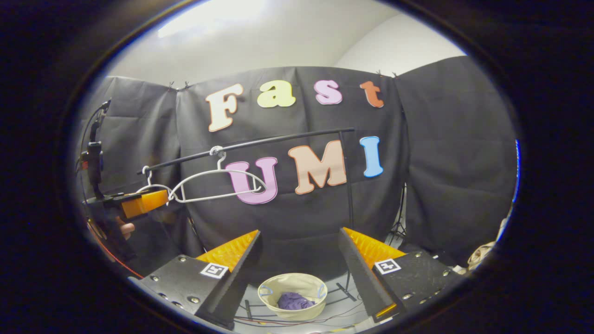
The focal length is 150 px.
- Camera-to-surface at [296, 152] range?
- 82.0 centimeters.
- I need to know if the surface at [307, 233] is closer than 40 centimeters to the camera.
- No.
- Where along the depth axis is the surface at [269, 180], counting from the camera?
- 83.6 centimeters.
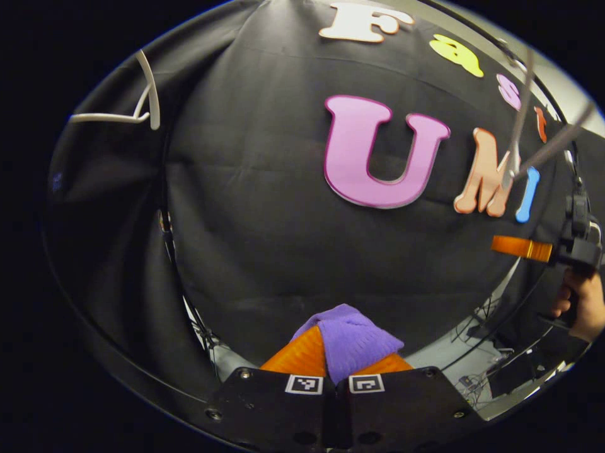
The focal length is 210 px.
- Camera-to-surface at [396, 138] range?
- 37.9 centimeters.
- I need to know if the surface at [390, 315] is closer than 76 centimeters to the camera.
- Yes.
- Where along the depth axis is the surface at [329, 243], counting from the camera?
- 46.1 centimeters.
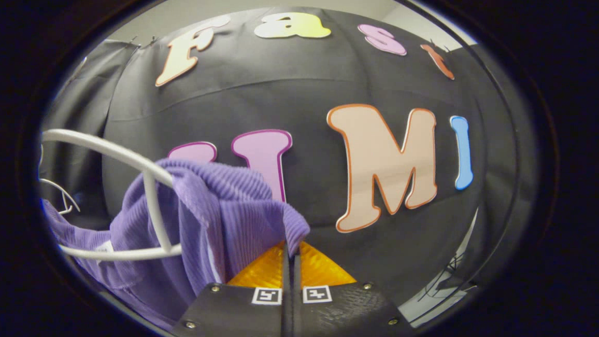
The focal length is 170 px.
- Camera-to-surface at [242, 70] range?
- 32.9 centimeters.
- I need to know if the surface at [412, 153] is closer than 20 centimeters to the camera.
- No.
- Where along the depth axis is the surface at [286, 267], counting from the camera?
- 8.9 centimeters.
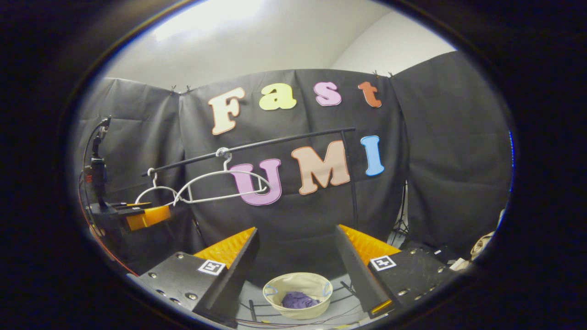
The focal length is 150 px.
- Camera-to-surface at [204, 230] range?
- 74.5 centimeters.
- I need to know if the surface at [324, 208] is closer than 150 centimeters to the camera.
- Yes.
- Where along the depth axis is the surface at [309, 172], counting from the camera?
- 84.7 centimeters.
